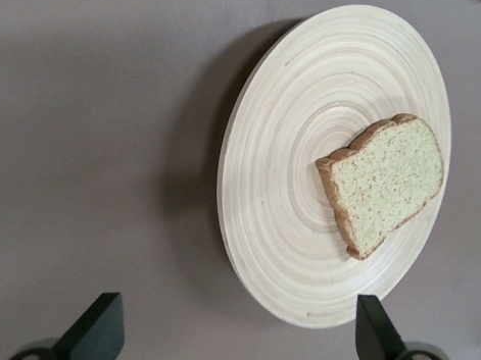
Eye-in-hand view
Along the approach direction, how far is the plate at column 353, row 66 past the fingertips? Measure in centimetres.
22.4 cm
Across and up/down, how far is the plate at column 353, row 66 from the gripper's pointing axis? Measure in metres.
right 0.095 m and up 0.140 m
